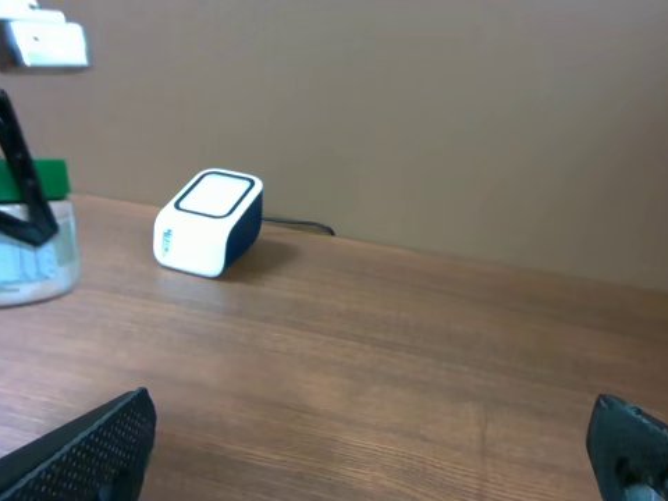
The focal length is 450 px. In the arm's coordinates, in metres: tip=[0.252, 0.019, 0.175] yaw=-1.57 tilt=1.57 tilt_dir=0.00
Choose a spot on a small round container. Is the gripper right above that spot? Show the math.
Small round container: pixel (0, 272)
Spot straight below the gripper: below the image
Gap right in the image ≈ -0.194 m
Gap up in the image ≈ 0.141 m
Image right, in the arm's axes = (cos(yaw), sin(yaw)) = (cos(-1.57), sin(-1.57)) = (0.001, -1.000)
Image up, in the arm's axes = (-sin(yaw), cos(yaw)) = (1.000, 0.001)
Move = gap right × image right + gap up × image up = -0.194 × (0.001, -1.000) + 0.141 × (1.000, 0.001) = (0.141, 0.194) m
Target = tip + move = (0.252, 0.019) + (0.141, 0.194) = (0.393, 0.213) m
Distance to move = √(0.141² + 0.194²) = 0.240 m
Lined up (within 0.02 m)? 0.240 ≥ 0.02, so no
